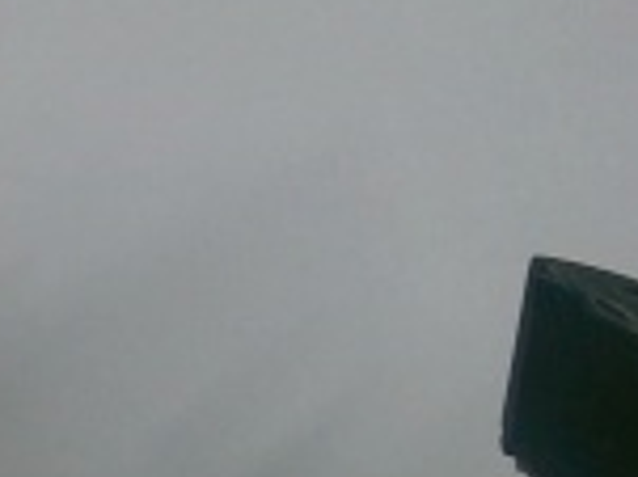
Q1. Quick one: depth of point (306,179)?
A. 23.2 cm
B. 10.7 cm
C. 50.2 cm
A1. A

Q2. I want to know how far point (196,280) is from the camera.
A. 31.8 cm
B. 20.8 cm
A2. B

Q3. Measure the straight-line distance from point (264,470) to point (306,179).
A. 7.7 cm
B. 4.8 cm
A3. A

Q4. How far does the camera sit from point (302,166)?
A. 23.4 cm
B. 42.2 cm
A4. A

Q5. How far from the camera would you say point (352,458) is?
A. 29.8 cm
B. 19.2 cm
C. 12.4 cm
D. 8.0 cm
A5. B

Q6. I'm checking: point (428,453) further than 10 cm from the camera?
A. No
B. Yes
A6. B

